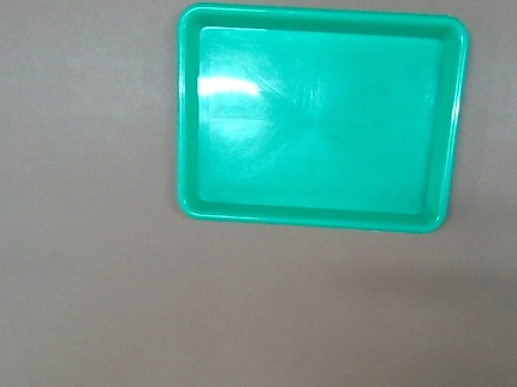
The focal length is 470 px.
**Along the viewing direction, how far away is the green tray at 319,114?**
57.8 centimetres.

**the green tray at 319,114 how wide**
33.4 centimetres.

